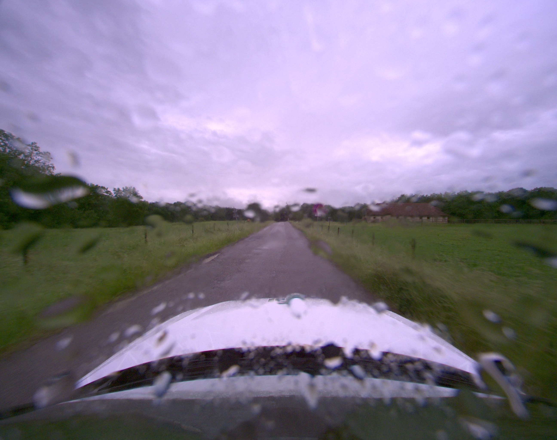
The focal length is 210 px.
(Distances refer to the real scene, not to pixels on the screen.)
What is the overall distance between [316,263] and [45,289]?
660cm

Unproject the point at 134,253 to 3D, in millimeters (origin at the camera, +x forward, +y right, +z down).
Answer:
(6726, -4763, 1110)

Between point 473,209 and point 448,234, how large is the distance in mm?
67698

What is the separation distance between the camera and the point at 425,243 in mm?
15587

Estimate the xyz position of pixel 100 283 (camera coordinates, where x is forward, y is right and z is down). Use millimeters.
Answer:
(4289, -3753, 1323)

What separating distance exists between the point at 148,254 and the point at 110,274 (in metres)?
1.94

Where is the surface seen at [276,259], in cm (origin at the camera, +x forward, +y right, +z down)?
(791, -24, 154)

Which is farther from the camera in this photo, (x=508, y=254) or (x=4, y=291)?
(x=508, y=254)

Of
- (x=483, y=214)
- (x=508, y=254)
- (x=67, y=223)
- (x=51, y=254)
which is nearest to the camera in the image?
(x=51, y=254)

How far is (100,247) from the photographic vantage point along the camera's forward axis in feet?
23.1

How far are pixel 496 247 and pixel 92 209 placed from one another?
4055 inches

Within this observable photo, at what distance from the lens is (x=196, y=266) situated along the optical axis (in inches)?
277

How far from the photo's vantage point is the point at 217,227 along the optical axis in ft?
63.4

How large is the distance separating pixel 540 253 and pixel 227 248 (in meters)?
17.3

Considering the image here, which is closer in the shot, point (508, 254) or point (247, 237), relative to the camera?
point (508, 254)

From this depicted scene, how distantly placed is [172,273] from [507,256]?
1498cm

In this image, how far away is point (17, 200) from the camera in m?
37.6

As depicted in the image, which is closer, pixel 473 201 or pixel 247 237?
pixel 247 237

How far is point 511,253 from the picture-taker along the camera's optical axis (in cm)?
1150

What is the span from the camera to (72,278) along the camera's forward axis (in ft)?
14.6

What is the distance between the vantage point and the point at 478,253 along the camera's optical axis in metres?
11.0

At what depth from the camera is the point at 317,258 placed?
843cm

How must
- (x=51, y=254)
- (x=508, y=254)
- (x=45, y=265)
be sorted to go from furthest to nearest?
(x=508, y=254), (x=51, y=254), (x=45, y=265)
